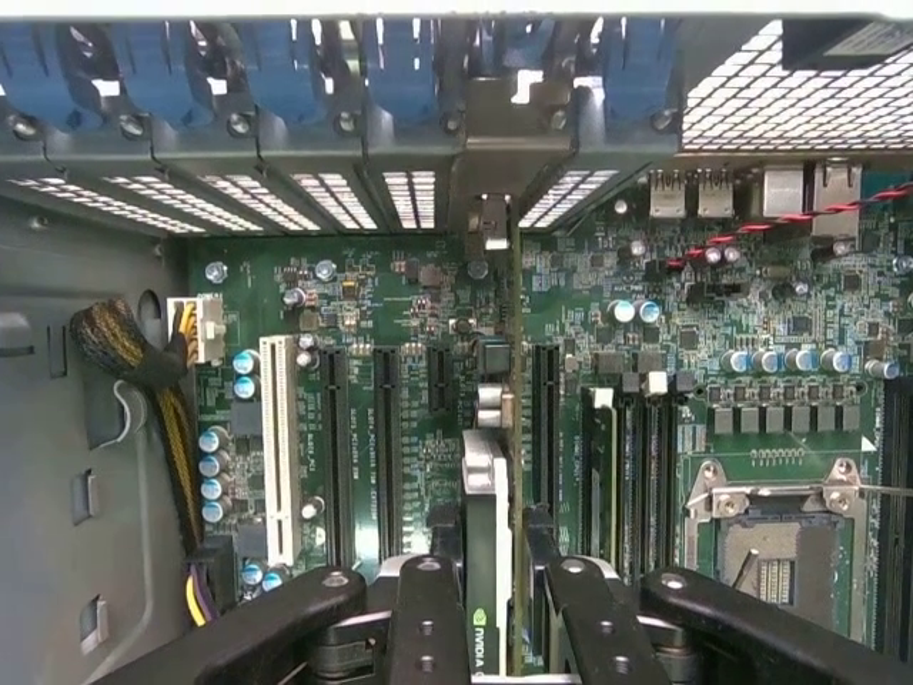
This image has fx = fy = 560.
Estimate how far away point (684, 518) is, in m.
0.224
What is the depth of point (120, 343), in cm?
14.8
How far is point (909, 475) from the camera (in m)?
0.225
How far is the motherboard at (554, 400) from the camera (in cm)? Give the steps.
Actual size ≈ 27.4 cm
Endpoints: (197, 375), (881, 424)
Size in the image = √((881 − 197)² + (424 − 375)²) = 686 px
Distance from the camera = focal length × actual size ÷ size in the image = 560 × 27.4 ÷ 686 = 22.4 cm
